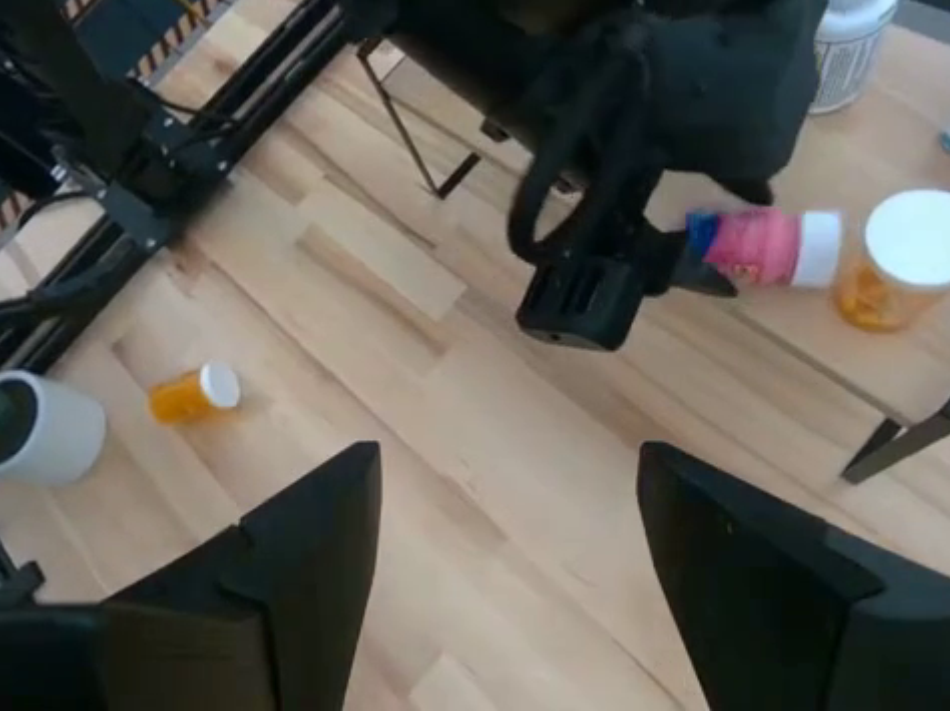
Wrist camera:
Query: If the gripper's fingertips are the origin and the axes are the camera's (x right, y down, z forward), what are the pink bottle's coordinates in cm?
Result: (14.7, -7.2, 21.3)
